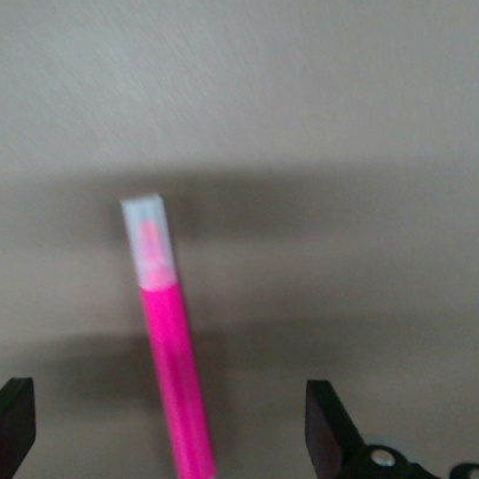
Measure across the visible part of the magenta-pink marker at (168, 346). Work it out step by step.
Actual size ≈ 1.7 cm
Opposite edges: (151, 350), (191, 342)
Size in the image = √((191 − 151)² + (350 − 342)²) = 41 px
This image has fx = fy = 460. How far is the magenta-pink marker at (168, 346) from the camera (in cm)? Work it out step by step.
Distance from the camera = focal length × actual size / size in the image = 460 × 1.7 / 41 = 19.1 cm
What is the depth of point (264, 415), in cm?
20.3
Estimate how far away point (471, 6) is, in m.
0.174
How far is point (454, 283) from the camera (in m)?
0.194
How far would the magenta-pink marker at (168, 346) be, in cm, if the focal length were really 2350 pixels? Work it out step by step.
Distance from the camera = focal length × actual size / size in the image = 2350 × 1.7 / 41 = 97.4 cm
